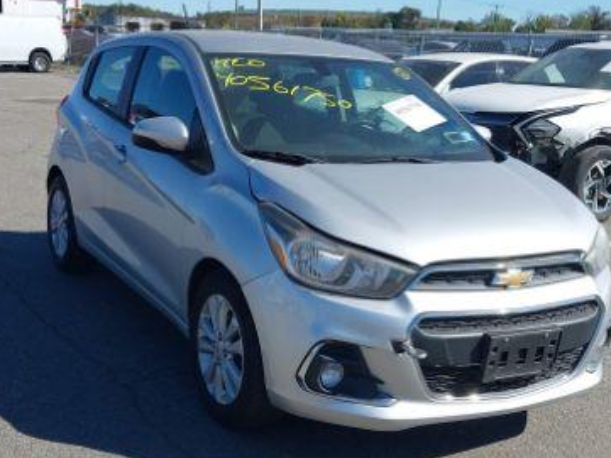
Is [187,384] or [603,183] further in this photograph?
[603,183]

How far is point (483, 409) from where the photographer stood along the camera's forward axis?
373 centimetres

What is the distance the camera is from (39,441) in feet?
12.9

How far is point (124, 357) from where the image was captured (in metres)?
4.97

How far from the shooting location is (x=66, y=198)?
6.29 metres

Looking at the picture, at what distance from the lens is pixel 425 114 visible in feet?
16.9

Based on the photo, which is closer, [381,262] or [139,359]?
[381,262]

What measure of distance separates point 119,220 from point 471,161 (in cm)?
203

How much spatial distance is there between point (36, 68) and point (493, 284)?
1207 inches

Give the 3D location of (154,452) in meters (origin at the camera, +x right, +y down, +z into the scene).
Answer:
(-0.65, 0.96, 3.91)

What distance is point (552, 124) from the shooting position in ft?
28.4

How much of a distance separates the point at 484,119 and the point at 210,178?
202 inches

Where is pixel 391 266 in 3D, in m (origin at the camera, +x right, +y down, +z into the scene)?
(0.34, 0.15, 3.60)

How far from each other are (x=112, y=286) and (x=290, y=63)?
216cm

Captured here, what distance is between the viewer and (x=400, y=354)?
356cm

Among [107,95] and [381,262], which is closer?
[381,262]

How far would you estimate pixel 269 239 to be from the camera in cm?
380

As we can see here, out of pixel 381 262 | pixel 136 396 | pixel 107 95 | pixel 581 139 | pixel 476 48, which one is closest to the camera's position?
pixel 381 262

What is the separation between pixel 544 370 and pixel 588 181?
532cm

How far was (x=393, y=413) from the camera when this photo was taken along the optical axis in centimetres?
361

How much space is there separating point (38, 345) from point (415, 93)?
102 inches

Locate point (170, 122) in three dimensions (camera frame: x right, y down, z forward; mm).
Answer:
(-666, -523, 4491)

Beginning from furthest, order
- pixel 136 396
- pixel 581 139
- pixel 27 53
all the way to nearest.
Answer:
pixel 27 53, pixel 581 139, pixel 136 396
